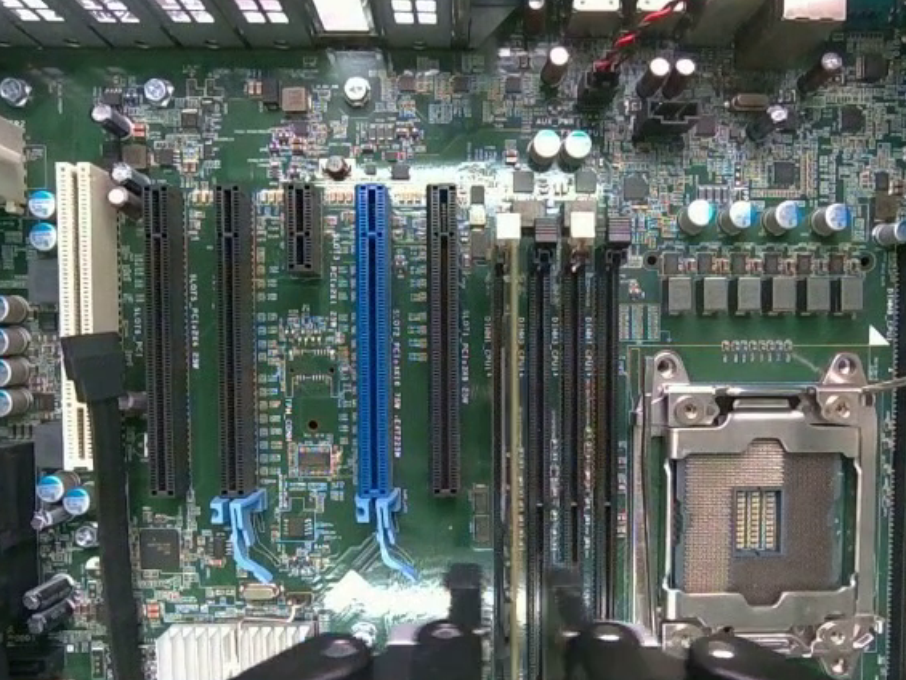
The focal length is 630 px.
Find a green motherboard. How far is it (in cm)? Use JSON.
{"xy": [319, 400], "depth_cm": 19.0}
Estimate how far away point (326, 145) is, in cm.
18.7
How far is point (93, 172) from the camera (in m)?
0.173
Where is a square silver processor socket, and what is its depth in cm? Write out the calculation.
Location: (759, 520)
Edge pixels: (645, 513), (874, 515)
Size in the image = sqrt((874 - 645)^2 + (515 - 513)^2) = 229 px
Real size: about 7.2 cm
Distance from the camera = focal length * real size / size in the image = 630 * 7.2 / 229 = 19.8 cm
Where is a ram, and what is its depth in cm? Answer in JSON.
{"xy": [518, 465], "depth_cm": 18.9}
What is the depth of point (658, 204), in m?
0.190
